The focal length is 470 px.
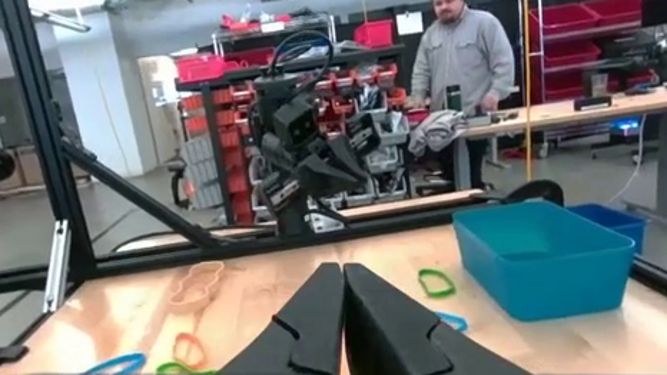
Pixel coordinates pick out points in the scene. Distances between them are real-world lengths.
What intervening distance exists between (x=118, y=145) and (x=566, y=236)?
17.381 ft

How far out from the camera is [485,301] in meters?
0.517

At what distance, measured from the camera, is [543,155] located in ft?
14.537

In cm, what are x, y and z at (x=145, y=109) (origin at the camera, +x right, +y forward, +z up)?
(-215.8, 513.2, 89.0)

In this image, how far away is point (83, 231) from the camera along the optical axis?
2.384 feet

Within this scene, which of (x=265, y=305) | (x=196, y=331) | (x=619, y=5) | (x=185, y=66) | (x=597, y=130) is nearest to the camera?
(x=196, y=331)

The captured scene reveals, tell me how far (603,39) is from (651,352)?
3.763 metres

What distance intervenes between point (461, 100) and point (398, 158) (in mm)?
529

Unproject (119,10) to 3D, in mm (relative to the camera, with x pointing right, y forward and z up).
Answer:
(-2369, 4951, 1951)

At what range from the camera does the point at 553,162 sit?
13.945 ft

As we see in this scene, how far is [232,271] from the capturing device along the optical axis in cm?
69.4

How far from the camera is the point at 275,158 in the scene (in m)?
0.649

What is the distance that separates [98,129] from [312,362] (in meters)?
5.689

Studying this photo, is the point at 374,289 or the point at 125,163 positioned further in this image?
the point at 125,163

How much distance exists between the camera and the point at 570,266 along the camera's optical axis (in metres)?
0.458

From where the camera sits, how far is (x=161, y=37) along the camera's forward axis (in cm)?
502.0

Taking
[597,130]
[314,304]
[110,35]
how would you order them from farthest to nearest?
[110,35], [597,130], [314,304]

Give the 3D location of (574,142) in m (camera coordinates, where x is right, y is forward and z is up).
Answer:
(2.247, 4.544, 0.419)

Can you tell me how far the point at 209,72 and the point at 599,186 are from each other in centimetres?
273.6

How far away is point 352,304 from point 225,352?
1.413 ft

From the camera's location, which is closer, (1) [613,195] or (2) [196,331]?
(2) [196,331]

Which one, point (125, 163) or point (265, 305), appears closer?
point (265, 305)

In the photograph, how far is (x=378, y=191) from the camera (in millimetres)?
2341
